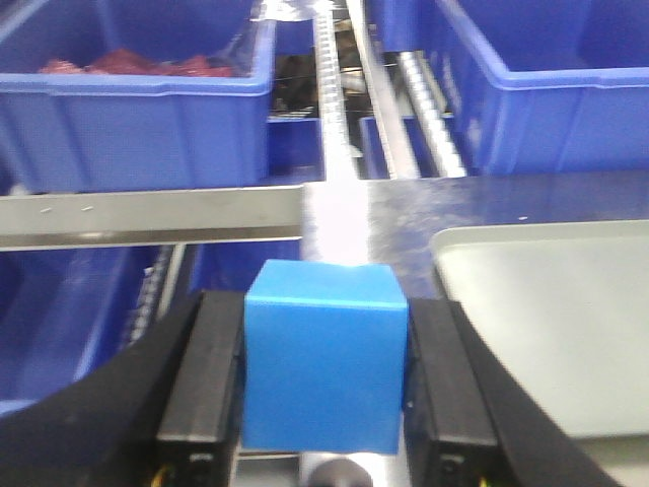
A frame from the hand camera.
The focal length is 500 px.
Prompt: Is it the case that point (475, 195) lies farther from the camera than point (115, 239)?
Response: No

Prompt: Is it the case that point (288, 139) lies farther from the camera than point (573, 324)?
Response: Yes

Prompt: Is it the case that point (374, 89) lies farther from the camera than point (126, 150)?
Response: Yes

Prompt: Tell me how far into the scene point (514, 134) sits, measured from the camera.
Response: 0.633 metres

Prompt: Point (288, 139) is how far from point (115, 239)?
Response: 0.917 metres

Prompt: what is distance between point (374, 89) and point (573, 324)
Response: 0.553 metres

